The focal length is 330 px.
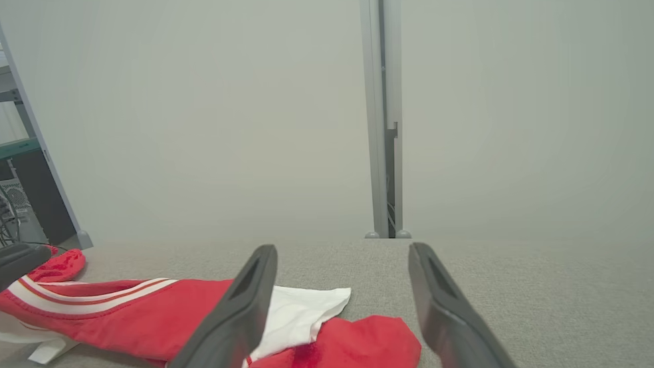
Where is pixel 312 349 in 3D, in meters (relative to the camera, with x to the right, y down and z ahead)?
(-0.011, 0.118, 0.222)

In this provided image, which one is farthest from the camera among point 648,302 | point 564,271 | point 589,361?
point 564,271

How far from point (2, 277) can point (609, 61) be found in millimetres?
853

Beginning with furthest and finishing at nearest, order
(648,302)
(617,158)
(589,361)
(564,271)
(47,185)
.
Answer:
1. (47,185)
2. (617,158)
3. (564,271)
4. (648,302)
5. (589,361)

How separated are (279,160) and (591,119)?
648 millimetres

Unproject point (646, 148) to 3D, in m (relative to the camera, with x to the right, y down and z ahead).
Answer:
(0.605, -0.071, 0.595)

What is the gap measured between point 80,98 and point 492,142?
101.6 cm

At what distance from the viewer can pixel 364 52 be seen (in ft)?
2.28

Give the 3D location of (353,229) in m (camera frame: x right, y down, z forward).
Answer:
(0.065, 0.115, 0.809)

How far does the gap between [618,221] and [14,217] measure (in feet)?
7.00

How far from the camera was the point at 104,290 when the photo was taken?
1.003 ft

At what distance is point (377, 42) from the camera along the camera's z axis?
687 millimetres

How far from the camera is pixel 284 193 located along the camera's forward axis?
82.6 cm

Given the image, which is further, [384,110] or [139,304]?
[384,110]

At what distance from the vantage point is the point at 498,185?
69.0cm

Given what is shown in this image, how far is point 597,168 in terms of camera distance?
0.63 m

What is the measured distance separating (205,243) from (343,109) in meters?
0.40

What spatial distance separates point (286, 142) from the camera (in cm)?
78.8

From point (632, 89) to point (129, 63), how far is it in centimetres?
106.0

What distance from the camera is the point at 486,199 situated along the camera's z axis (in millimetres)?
705

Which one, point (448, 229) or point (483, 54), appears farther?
point (448, 229)

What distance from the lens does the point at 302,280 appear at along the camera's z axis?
0.37m

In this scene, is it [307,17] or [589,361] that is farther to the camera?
[307,17]
